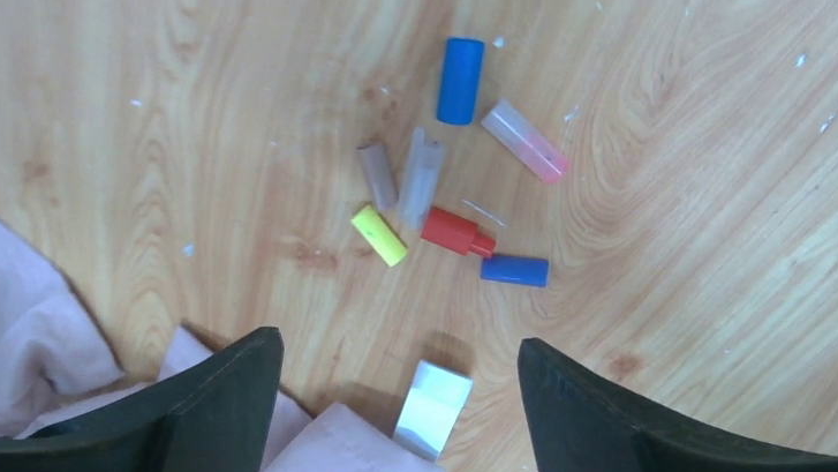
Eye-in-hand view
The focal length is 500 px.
Q: What's the along-axis gap between the gripper tips and the blue cap seen at column 463, row 49 in centimetres?
A: Roughly 10.4 cm.
Q: nearest to the jaws — the yellow cap seen at column 375, row 231 or the pink cloth seen at column 5, row 350?
A: The yellow cap.
Q: What is the forward (approach-axis) distance from the jaw tips to the red cap seen at column 450, row 231 in centimetres?
A: Roughly 8.3 cm.
Q: Camera view: the blue cap seen at column 463, row 49 left or right of the gripper?
A: Right.
Q: Sideways adjustment for the red cap seen at column 450, row 231 in centimetres?
A: Right 2.2 cm.
